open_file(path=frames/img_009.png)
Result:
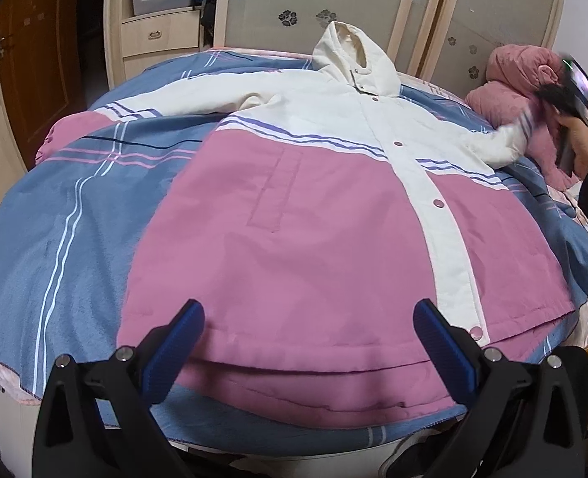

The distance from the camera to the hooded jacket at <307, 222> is twenty-one centimetres.
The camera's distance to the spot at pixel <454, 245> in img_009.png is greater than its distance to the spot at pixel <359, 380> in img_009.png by seven centimetres.
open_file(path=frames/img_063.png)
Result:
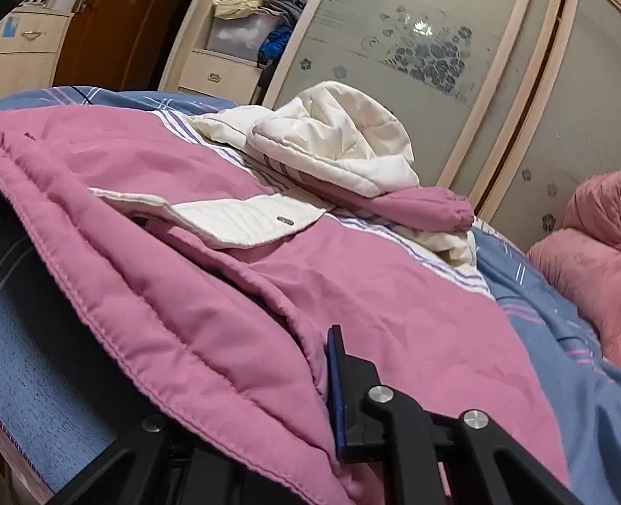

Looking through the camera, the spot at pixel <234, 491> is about five centimetres away.
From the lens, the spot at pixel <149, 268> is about eight centimetres away.
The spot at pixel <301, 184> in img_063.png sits thirty-six centimetres from the camera.
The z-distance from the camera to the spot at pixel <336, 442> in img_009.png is fifteen centimetres.
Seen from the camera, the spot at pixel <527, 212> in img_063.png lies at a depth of one hundred three centimetres.
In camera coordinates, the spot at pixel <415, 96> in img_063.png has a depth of one hundred one centimetres.
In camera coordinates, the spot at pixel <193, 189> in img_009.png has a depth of twenty centimetres.
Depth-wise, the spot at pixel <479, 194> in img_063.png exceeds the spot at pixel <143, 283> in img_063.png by one hundred one centimetres.
